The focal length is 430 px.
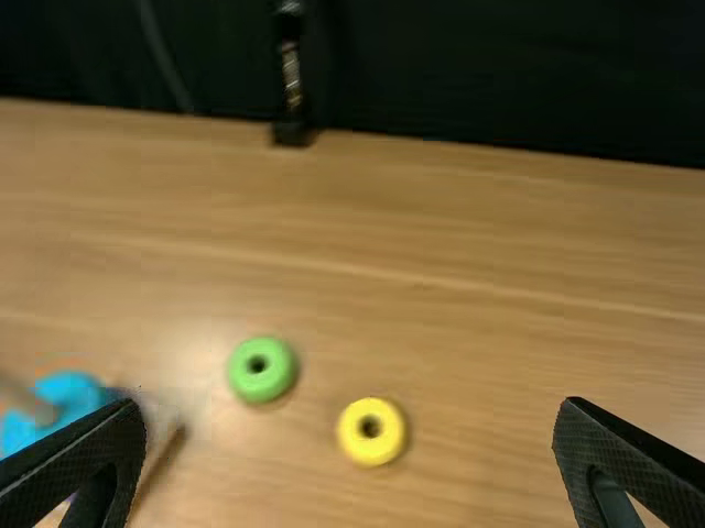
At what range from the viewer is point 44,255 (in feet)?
1.497

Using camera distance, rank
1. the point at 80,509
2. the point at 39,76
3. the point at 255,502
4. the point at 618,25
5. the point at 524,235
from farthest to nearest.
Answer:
the point at 39,76 → the point at 618,25 → the point at 524,235 → the point at 255,502 → the point at 80,509

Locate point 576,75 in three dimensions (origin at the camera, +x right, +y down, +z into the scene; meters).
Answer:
(0.299, -0.247, 0.547)

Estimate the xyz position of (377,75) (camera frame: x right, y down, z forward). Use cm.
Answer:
(4.6, -27.7, 61.7)

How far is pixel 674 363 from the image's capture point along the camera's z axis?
1.180ft

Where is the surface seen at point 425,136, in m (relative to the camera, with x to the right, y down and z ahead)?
(0.126, -0.202, 0.668)

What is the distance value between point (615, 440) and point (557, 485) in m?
0.284

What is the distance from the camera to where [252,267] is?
438 mm

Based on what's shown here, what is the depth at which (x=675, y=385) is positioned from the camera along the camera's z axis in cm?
34.7

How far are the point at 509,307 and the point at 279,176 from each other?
307mm

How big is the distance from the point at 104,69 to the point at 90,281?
0.376m

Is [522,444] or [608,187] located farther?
[608,187]

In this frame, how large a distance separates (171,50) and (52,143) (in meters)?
0.218

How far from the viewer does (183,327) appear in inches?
15.55

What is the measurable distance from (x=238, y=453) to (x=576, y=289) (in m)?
0.339

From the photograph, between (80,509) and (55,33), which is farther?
(55,33)

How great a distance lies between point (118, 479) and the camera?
0.282 ft

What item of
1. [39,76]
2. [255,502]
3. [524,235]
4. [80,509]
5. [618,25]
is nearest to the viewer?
[80,509]

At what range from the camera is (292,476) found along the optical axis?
12.23 inches

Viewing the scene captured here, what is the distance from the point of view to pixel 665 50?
502 mm

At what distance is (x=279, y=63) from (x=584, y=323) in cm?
51.4

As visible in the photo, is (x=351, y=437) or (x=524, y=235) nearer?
(x=351, y=437)

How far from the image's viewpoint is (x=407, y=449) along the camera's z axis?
321 millimetres
